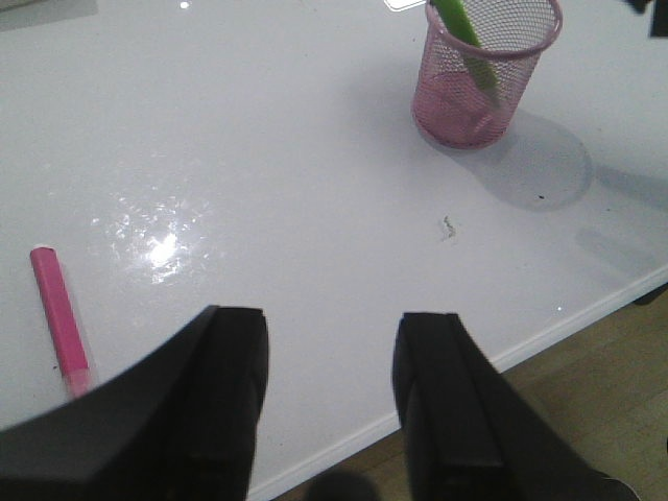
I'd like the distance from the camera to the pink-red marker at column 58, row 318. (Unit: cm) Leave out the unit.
32.6

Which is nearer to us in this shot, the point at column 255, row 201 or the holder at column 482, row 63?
holder at column 482, row 63

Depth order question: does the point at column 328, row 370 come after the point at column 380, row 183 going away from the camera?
No

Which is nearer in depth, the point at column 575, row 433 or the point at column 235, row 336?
point at column 235, row 336

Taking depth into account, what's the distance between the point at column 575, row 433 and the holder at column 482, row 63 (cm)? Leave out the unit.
86.3

